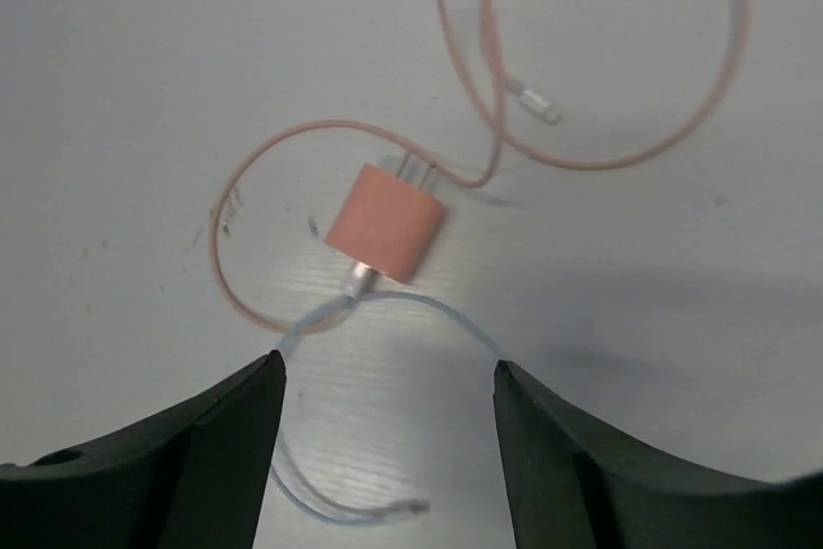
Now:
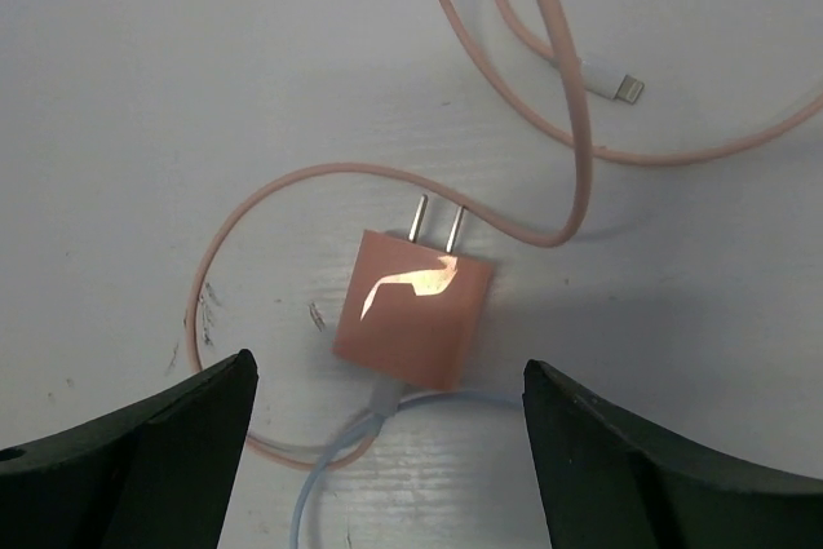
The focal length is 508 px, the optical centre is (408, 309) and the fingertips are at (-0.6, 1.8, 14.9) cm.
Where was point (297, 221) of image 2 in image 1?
[314, 155]
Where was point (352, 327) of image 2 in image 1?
[343, 227]
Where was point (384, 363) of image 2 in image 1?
[362, 256]
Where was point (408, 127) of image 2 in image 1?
[405, 107]
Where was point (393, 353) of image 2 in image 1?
[368, 244]
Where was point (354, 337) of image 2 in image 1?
[343, 234]
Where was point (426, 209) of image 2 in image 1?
[406, 163]
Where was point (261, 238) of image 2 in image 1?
[285, 162]
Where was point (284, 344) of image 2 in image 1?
[285, 240]
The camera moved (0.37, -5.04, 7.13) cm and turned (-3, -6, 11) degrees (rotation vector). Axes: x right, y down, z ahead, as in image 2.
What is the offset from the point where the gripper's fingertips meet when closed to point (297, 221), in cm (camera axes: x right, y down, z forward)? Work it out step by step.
Match in image 1: (314, 155)
Lens distortion: small
With the camera's turn undone = (314, 155) rotated by (3, 6, -11) degrees = (337, 144)
Disparity in y = 144 - 221 = -77 px
Pixels from centre = 144 - 309 = -165 px
Depth = (focal length * move down - pixels from centre * move ahead) / disparity = (508 * (-5.04) - (-165) * 7.13) / (-77) = (-2560.32 - (-1176.45)) / (-77) = -1383.87 / (-77) = 18.0 cm
Right of the camera = (x - centre x) * depth / focal length = (297 - 408) * 18.0 / 508 = -3.9 cm
Down from the camera = (y - centre y) * depth / focal length = (221 - 309) * 18.0 / 508 = -3.1 cm
Offset = (right, down, depth) - fingertips = (-3.9, -3.1, 18.0) - (-0.6, 1.8, 14.9) = (-3.3, -4.9, 3.1) cm
Between the fingers? no
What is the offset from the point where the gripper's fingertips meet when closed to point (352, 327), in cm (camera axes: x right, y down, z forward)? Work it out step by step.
Match in image 1: (343, 227)
Lens distortion: small
With the camera's turn undone = (343, 227) rotated by (3, 6, -11) degrees = (379, 209)
Disparity in y = 209 - 327 = -118 px
Pixels from centre = 209 - 309 = -100 px
Depth = (focal length * move down - pixels from centre * move ahead) / disparity = (508 * (-5.04) - (-100) * 7.13) / (-118) = (-2560.32 - (-713)) / (-118) = -1847.32 / (-118) = 15.7 cm
Right of the camera = (x - centre x) * depth / focal length = (352 - 408) * 15.7 / 508 = -1.7 cm
Down from the camera = (y - centre y) * depth / focal length = (327 - 309) * 15.7 / 508 = 0.6 cm
Offset = (right, down, depth) - fingertips = (-1.7, 0.6, 15.7) - (-0.6, 1.8, 14.9) = (-1.1, -1.2, 0.8) cm
Between the fingers? maybe
